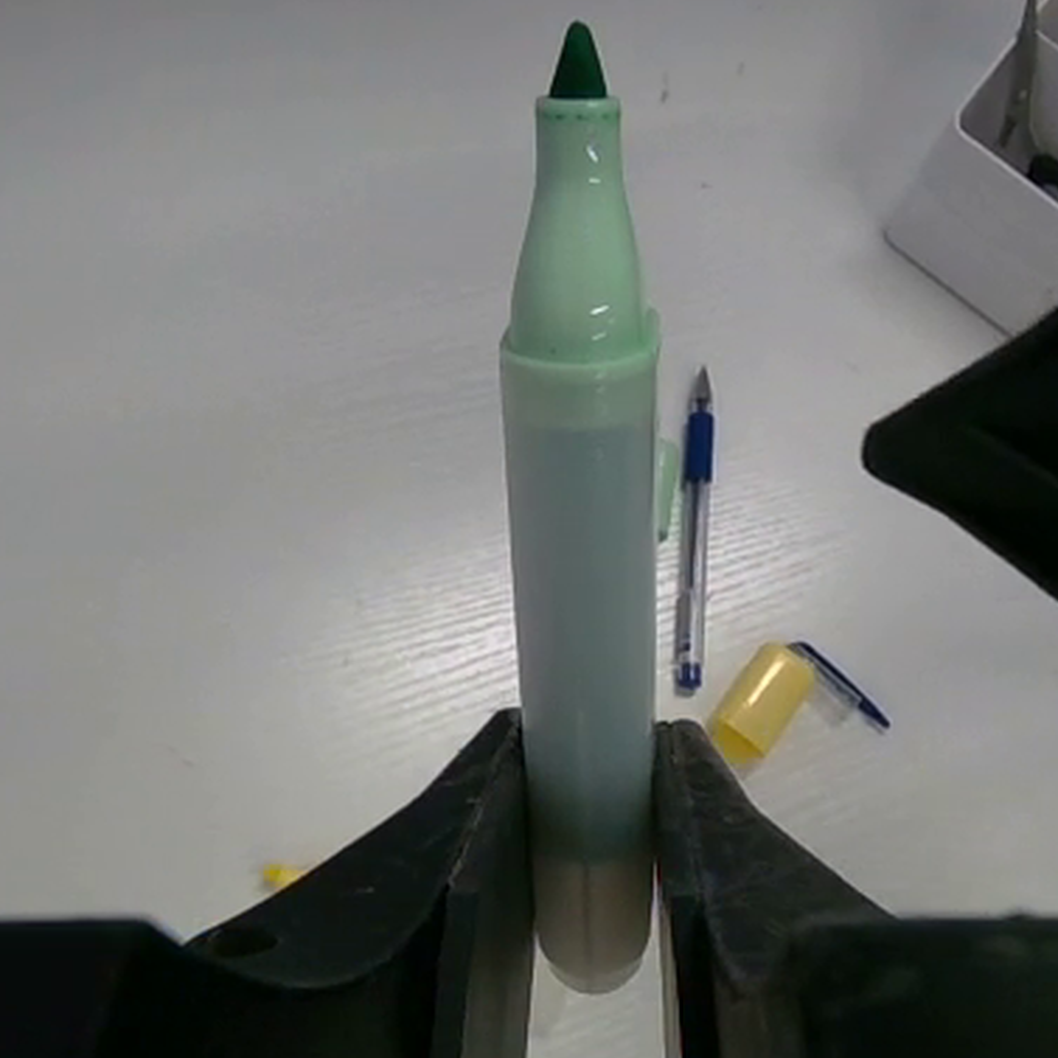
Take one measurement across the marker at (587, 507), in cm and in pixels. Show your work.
True span: about 1.3 cm
Endpoints: (509, 507), (652, 507)
Span in the image = 652 - 509 = 143 px
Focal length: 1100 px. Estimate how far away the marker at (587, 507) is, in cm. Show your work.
Depth = focal length * true span / span in the image = 1100 * 1.3 / 143 = 10.0 cm
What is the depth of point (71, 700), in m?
0.35
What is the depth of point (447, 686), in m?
0.38
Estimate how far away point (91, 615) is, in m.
0.36
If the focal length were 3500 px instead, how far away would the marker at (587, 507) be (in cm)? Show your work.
Depth = focal length * true span / span in the image = 3500 * 1.3 / 143 = 31.8 cm
